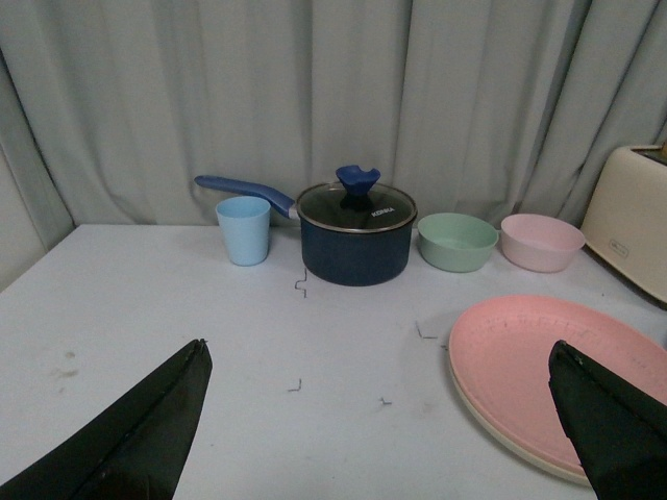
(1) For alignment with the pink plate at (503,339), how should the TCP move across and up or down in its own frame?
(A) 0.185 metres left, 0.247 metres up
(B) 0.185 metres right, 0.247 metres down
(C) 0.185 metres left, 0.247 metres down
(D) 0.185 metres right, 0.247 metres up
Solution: B
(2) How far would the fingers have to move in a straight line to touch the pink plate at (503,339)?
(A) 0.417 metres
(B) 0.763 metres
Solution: A
